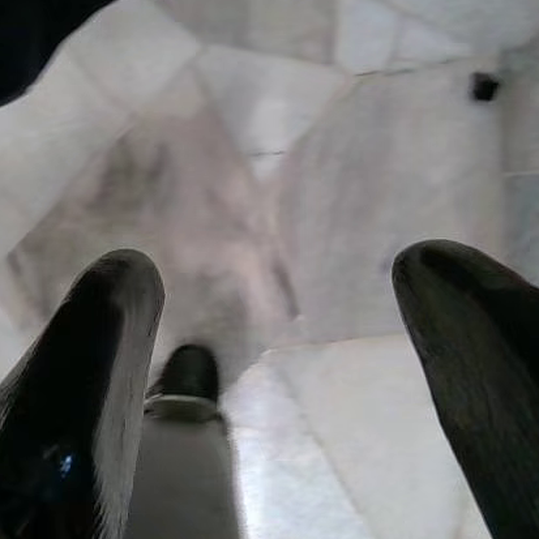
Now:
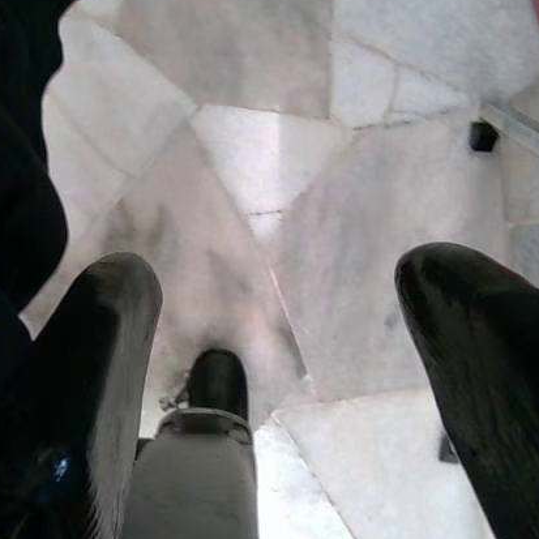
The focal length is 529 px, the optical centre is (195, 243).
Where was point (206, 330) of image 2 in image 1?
[202, 269]
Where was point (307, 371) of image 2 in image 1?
[300, 312]
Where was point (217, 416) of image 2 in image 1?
moved
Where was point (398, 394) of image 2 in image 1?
[389, 339]
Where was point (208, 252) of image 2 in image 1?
[207, 191]
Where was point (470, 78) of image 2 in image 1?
[473, 29]
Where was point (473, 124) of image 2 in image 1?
[475, 74]
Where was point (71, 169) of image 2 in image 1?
[75, 104]
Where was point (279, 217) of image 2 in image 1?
[279, 159]
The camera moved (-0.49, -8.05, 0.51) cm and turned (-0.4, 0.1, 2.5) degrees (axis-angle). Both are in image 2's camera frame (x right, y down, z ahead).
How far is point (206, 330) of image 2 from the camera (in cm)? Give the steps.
Same point in image 1: (202, 269)
Lens distortion: small
Without the rotation = (202, 269) rotated by (0.4, -0.1, -2.5) degrees = (202, 265)
Parallax in y = 265 - 330 = -65 px
Pixels from centre = 265 - 243 = 22 px
Depth = (focal length × move down - pixels from centre × move ahead) / parallax = (529 × (-8.05) - 22 × 0.51) / (-65) = (-4258.45 - 11.22) / (-65) = -4269.67 / (-65) = 65.7 cm
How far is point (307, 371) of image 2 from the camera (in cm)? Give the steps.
Same point in image 1: (300, 312)
Lens distortion: small
Without the rotation = (300, 312) rotated by (0.4, -0.1, -2.5) degrees = (302, 304)
Parallax in y = 304 - 371 = -67 px
Pixels from centre = 304 - 243 = 61 px
Depth = (focal length × move down - pixels from centre × move ahead) / parallax = (529 × (-8.05) - 61 × 0.51) / (-67) = (-4258.45 - 31.11) / (-67) = -4289.56 / (-67) = 64.0 cm
